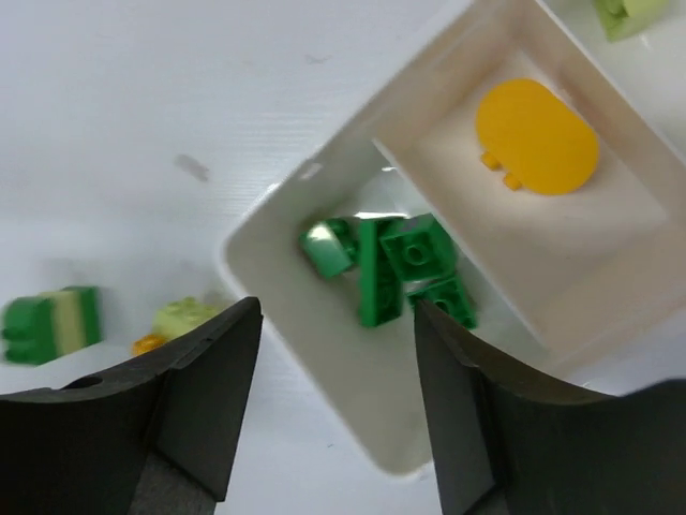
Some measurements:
Prompt: how far is the white tray at x=570, y=274 off the gripper centerline, left or right? In inches, please.
Response: 5.0 inches right.

Prompt: Relative to the hand, does the dark green lego at x=418, y=246 fall on the left or right?
Response: Right.

Prompt: Advance the TCP 3.5 inches along its approach direction: would it remain short of the white tray at x=570, y=274? Return a boolean.
Response: False

